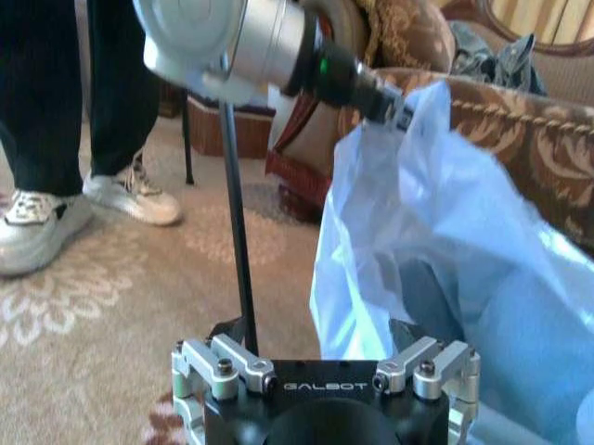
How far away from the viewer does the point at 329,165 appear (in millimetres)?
1029

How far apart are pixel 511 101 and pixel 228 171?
651 mm

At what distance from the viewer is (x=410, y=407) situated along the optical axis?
11.2cm

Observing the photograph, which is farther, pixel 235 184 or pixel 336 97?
pixel 235 184

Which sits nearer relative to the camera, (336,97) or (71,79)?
(336,97)

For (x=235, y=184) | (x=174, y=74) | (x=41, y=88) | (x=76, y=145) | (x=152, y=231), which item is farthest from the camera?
(x=152, y=231)

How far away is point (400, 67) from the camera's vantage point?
2.980 ft

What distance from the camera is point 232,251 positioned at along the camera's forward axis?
86.2cm

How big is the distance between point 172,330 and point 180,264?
203 mm

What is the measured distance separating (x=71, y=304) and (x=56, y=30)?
1.344 ft

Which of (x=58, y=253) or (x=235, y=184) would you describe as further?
(x=58, y=253)

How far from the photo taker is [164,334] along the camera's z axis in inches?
21.93

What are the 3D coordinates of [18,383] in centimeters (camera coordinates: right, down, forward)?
(-39.3, 16.1, 41.7)

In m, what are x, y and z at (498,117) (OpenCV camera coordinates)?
(0.454, -0.193, 0.687)

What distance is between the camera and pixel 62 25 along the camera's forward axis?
0.60 metres

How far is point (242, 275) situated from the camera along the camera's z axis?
1.602 feet

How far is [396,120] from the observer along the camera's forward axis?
1.083 feet

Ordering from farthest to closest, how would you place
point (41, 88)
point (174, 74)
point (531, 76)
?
point (531, 76)
point (41, 88)
point (174, 74)

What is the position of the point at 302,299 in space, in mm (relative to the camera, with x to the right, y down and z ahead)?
(3, 133, 757)

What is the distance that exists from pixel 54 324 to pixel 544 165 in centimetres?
97.4

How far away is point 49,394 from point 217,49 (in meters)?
0.43

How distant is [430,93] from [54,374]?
0.58 m

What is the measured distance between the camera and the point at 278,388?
0.400 ft
